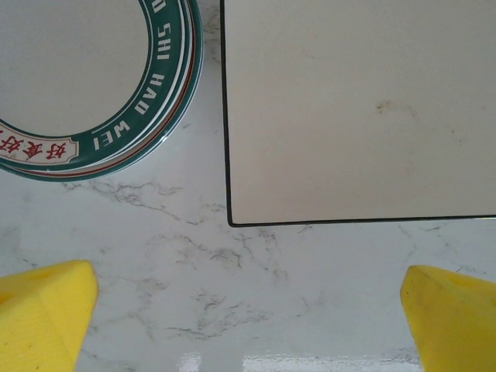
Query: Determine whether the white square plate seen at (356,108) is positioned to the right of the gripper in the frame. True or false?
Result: True.
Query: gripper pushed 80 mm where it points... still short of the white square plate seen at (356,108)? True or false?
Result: True.
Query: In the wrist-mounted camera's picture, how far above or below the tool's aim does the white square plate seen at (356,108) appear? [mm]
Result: 6 mm up.
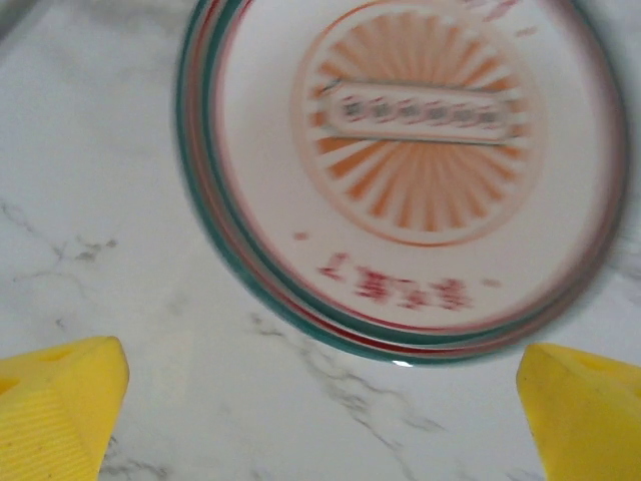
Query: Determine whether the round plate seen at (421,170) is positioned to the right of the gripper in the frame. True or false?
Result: True.
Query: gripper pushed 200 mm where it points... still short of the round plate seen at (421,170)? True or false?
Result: False.
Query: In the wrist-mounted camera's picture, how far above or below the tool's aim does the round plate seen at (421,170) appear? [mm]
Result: 16 mm up.
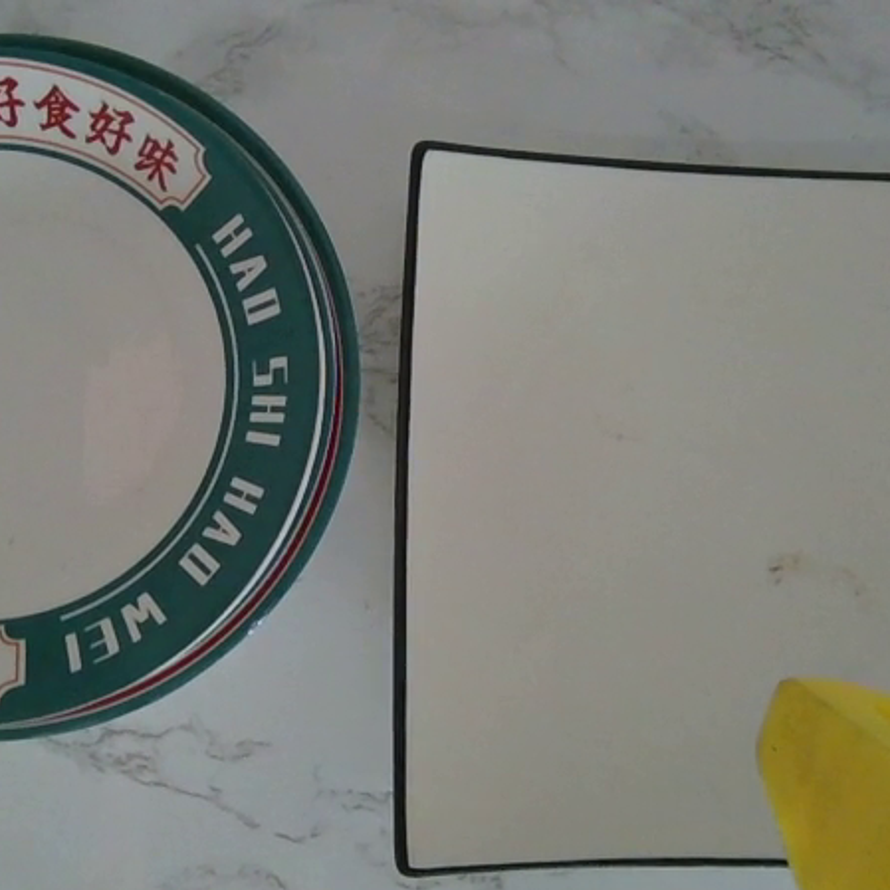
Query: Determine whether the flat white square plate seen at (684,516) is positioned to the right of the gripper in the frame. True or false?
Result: True.
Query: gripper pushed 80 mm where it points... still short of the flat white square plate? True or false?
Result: True.
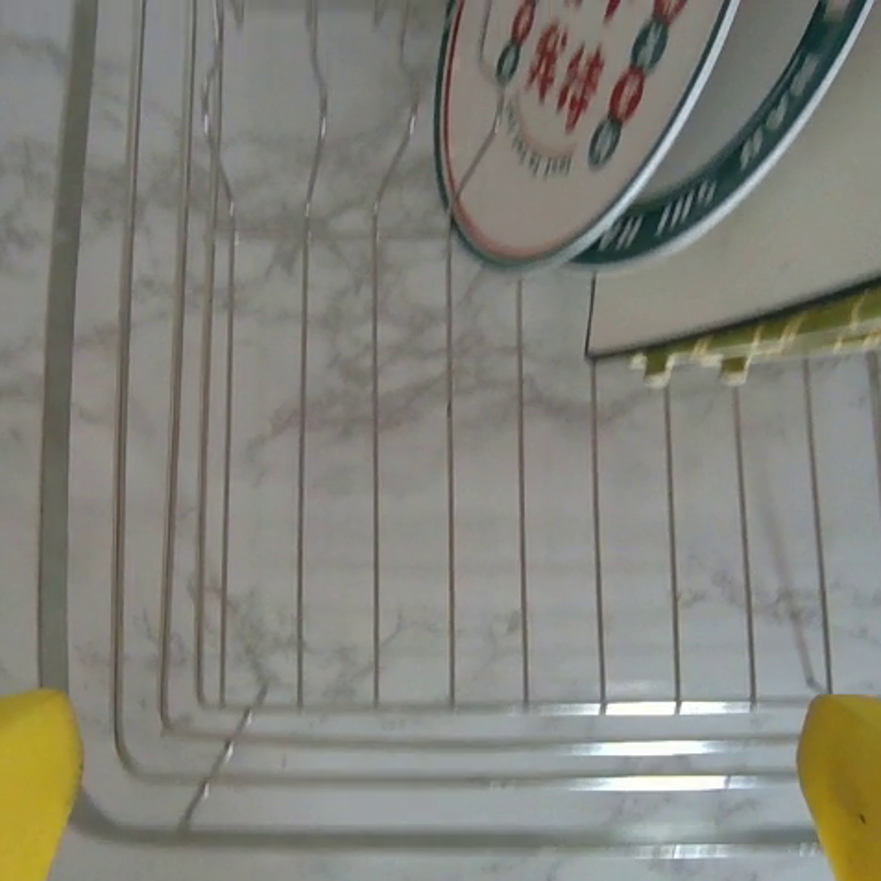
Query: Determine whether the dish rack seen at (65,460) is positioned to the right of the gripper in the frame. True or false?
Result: False.
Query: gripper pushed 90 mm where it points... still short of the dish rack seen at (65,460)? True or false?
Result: True.
